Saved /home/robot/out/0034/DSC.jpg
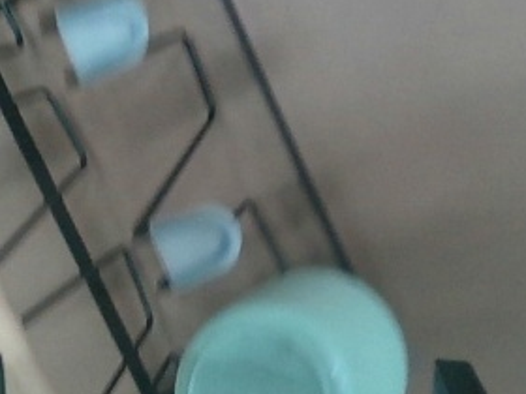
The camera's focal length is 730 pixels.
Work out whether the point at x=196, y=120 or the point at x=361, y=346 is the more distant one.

point at x=196, y=120

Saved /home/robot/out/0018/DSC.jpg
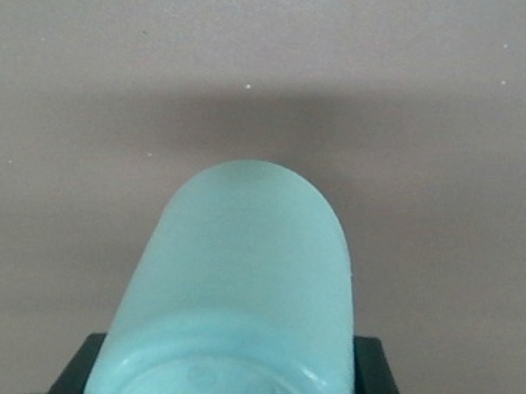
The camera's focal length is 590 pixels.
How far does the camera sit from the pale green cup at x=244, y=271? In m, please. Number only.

0.130

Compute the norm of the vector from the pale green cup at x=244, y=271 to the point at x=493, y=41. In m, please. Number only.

0.190

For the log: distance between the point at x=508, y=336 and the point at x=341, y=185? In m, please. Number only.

0.118

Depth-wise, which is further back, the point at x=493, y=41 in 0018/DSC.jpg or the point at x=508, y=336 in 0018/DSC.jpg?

point at x=508, y=336 in 0018/DSC.jpg

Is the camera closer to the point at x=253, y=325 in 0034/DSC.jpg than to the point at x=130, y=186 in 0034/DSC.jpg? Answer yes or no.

yes

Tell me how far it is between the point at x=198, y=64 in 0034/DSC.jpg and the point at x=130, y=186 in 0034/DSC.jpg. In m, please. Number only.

0.074

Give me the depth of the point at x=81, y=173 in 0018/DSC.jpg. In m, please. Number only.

0.286

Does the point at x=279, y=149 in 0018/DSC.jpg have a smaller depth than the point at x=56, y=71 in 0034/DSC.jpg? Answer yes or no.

yes

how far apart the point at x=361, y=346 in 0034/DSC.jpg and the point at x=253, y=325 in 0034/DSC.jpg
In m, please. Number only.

0.046

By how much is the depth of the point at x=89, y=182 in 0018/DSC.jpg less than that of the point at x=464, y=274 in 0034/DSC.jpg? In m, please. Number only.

0.072

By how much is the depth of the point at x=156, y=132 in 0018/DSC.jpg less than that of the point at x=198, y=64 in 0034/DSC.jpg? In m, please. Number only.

0.072

